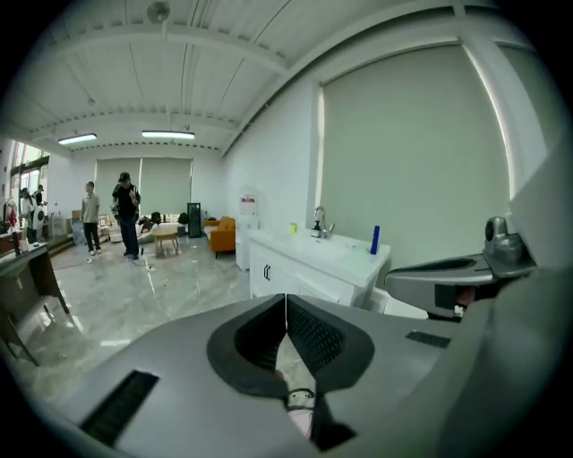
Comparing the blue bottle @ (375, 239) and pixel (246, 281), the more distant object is pixel (246, 281).
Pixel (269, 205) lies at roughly 6.1 feet from the camera.
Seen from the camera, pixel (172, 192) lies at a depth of 11.2 feet.
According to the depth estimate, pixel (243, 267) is 6.8 feet from the camera.
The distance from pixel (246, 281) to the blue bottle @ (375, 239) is 5.3 feet.
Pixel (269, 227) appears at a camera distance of 6.2 feet.
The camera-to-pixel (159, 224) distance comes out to 10.8 feet.
